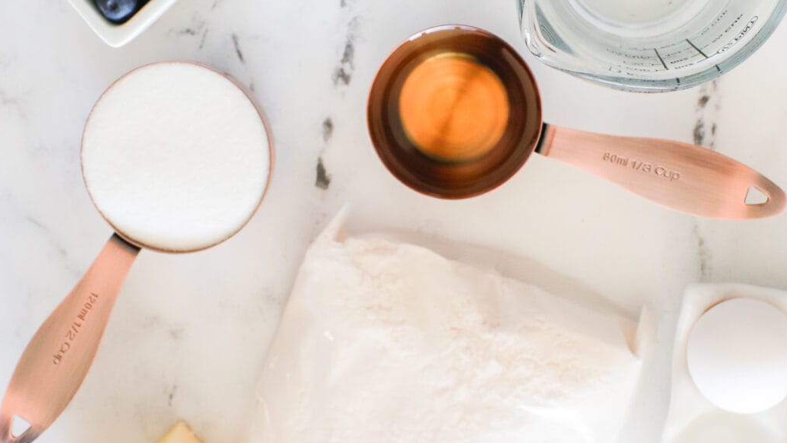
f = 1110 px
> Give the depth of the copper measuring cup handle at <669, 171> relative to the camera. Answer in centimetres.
40.3 centimetres
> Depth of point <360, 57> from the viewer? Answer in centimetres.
42.2 centimetres
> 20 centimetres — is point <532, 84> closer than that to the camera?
no
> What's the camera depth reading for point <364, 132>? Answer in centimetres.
42.4 centimetres
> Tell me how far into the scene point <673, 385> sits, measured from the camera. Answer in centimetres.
41.3 centimetres
